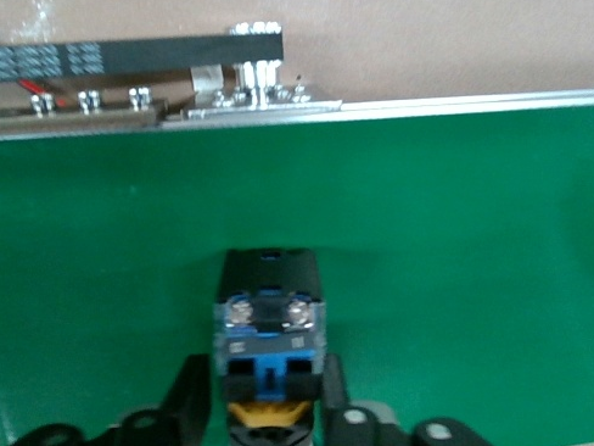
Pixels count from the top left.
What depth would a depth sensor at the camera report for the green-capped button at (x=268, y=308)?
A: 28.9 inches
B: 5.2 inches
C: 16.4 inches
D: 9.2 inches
B
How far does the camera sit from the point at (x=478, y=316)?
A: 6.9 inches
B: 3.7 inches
A
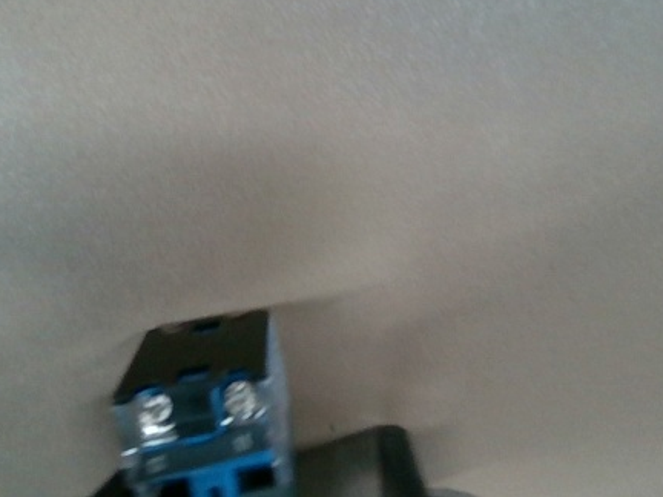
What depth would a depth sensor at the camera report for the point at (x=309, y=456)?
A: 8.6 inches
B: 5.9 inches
B
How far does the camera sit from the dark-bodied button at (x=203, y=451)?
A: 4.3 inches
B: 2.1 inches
A
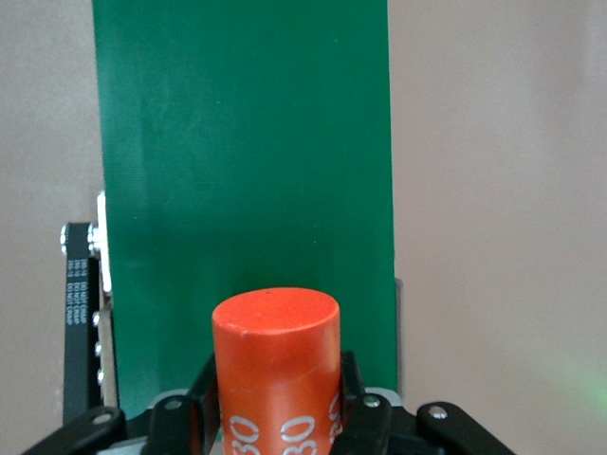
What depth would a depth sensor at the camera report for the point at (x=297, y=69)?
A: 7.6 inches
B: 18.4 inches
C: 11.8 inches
A
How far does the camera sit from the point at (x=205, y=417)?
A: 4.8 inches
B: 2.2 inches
A
